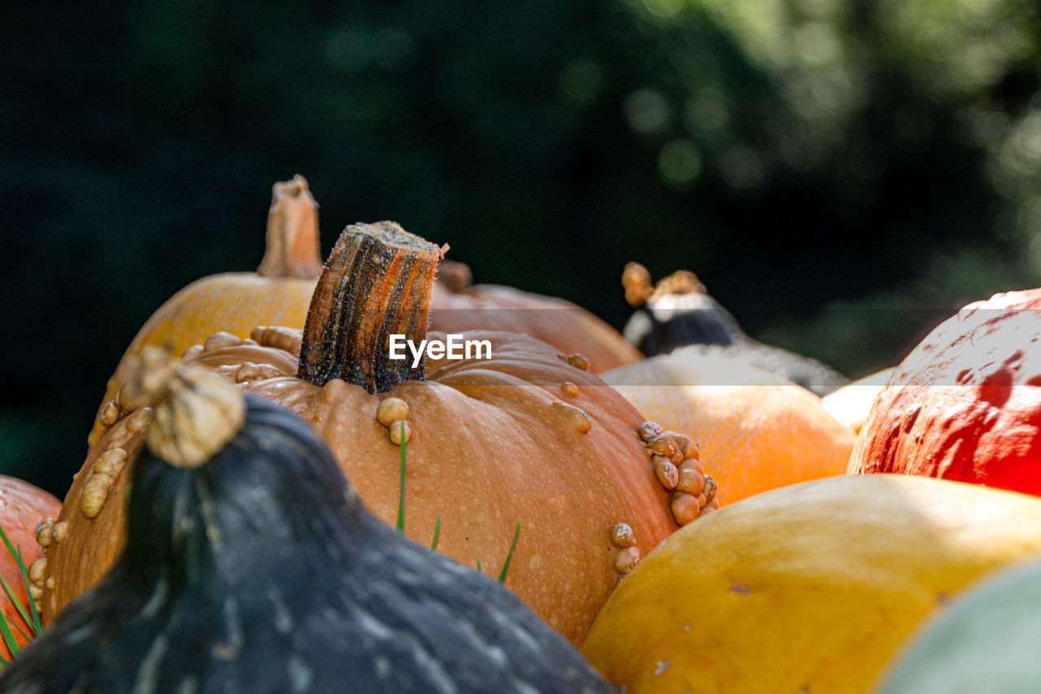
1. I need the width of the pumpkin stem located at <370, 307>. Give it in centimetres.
4.2 cm.
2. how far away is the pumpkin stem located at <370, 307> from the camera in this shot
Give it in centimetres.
49.3 cm.
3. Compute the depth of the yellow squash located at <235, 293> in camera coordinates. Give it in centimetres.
71.8 cm.
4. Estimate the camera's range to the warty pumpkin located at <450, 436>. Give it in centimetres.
46.9 cm.
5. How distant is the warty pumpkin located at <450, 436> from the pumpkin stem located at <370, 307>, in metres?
0.058 m.
